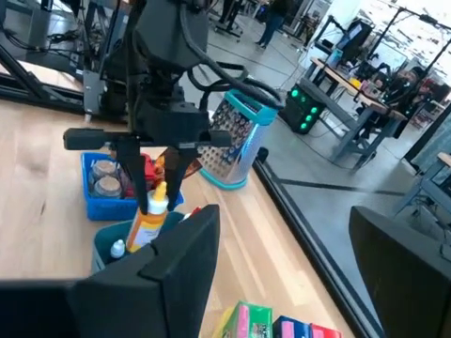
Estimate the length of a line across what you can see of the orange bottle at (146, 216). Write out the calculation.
Real span ≈ 3.4 cm
Edge pixels: (136, 212), (162, 223)
Span in pixels = √((162 − 136)² + (223 − 212)²) = 28 px
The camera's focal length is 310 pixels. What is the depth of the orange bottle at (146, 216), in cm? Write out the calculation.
Distance from the camera = focal length × real span / span in pixels = 310 × 3.4 / 28 = 37.6 cm
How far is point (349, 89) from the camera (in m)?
3.481
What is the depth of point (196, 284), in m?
0.080
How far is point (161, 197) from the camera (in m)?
0.360
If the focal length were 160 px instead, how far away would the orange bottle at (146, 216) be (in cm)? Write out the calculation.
Distance from the camera = focal length × real span / span in pixels = 160 × 3.4 / 28 = 19.4 cm
